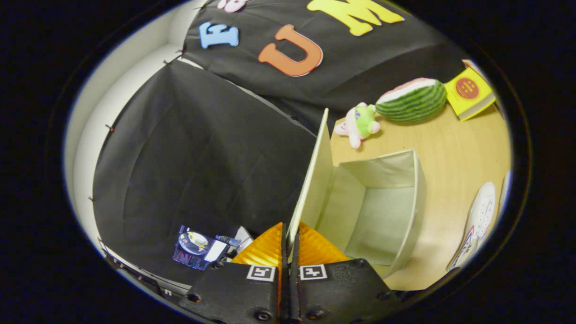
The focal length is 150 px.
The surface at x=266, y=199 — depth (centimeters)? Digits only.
102.2

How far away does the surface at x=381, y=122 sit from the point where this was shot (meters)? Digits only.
0.540

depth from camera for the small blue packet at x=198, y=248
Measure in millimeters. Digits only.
648

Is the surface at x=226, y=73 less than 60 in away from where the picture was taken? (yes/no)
yes

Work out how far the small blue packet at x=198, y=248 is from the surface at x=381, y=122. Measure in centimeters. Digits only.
125.0

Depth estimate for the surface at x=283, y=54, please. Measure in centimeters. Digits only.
55.2

